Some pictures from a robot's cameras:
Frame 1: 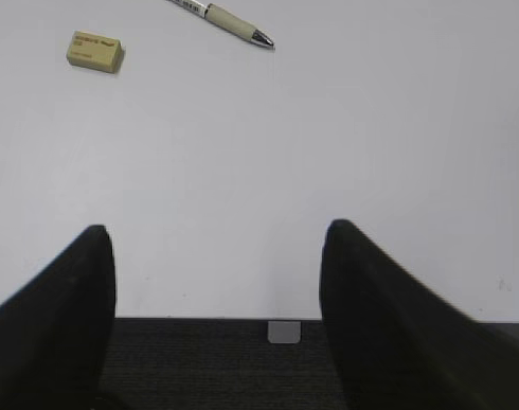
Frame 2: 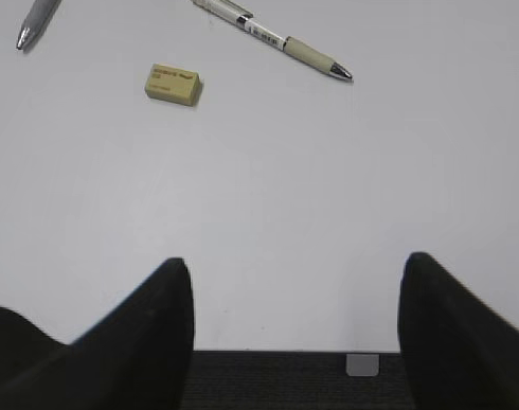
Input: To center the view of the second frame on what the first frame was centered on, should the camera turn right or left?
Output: Right.
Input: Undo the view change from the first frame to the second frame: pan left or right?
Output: Right.
